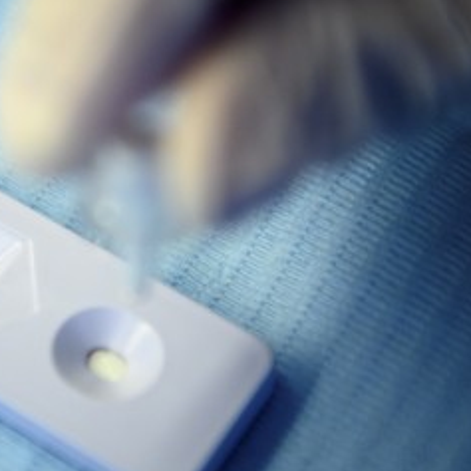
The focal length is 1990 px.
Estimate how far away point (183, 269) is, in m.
0.21
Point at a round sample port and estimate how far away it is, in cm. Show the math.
Location: (108, 352)
Opposite edges: (54, 342), (161, 364)
Size in the image = sqrt((161 - 54)^2 + (364 - 342)^2) = 109 px
True size ≈ 1.1 cm
Depth = focal length * true size / size in the image = 1990 * 1.1 / 109 = 20.1 cm
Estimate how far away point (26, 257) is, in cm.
20.5
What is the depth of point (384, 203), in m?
0.21
